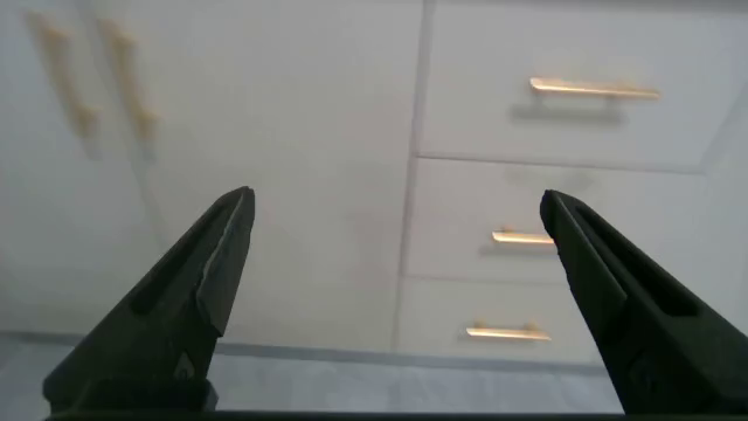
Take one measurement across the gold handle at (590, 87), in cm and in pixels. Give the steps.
Actual span ≈ 18.8 cm
Endpoints: (529, 83), (660, 93)
Apparent span = √((660 − 529)² + (93 − 83)²) = 131 px
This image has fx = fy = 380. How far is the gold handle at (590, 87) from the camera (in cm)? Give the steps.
Depth = focal length × actual span / apparent span = 380 × 18.8 / 131 = 54.5 cm
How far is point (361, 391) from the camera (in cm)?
77.2
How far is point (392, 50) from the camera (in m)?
0.519
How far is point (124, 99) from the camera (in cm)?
57.2
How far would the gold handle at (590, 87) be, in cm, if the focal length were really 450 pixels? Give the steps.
Depth = focal length × actual span / apparent span = 450 × 18.8 / 131 = 64.6 cm
